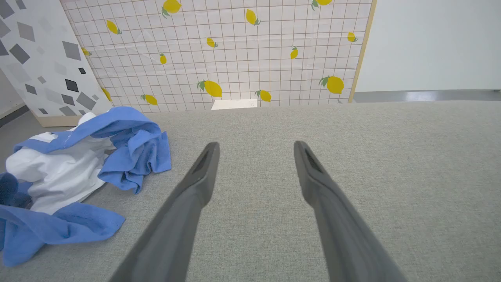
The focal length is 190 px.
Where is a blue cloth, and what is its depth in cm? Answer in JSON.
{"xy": [139, 157], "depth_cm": 27.1}
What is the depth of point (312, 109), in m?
0.42
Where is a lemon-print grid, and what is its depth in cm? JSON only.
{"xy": [249, 65], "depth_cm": 86.0}
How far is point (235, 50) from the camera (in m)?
0.82
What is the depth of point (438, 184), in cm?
23.7
